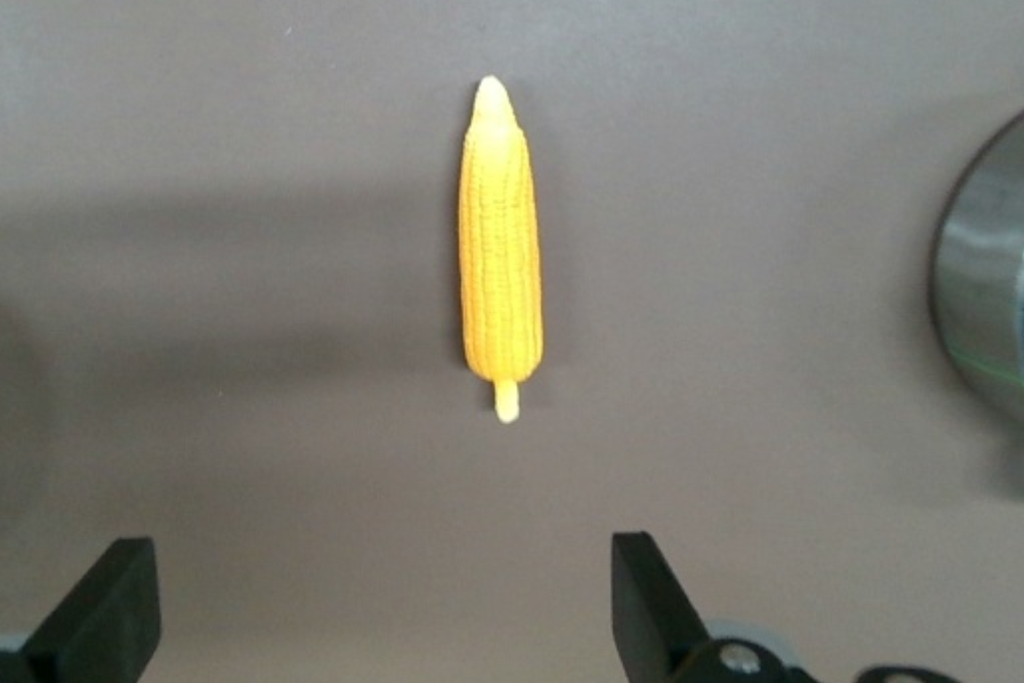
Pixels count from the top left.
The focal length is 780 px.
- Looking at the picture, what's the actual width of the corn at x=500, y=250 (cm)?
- 4.9 centimeters
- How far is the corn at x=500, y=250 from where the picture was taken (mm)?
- 454 millimeters
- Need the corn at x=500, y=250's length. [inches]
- 8.5 inches
